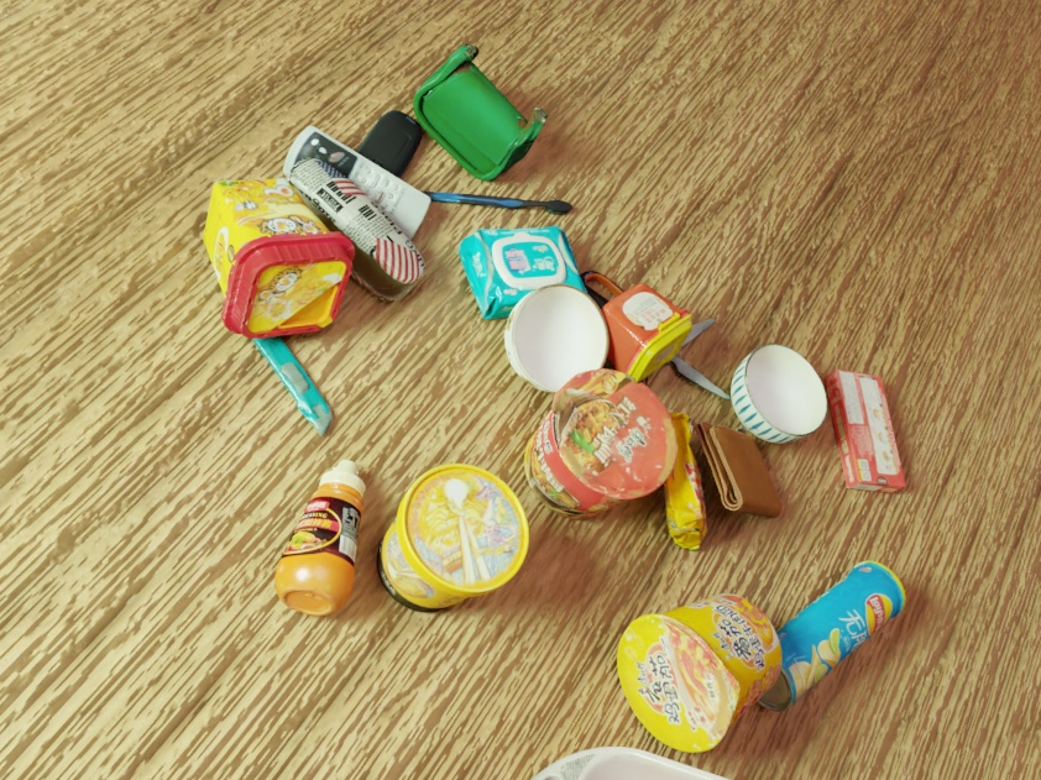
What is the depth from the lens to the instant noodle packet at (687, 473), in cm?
119.2
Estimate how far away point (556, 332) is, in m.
1.164
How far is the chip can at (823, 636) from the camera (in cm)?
122.0
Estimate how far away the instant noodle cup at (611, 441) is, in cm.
114.6
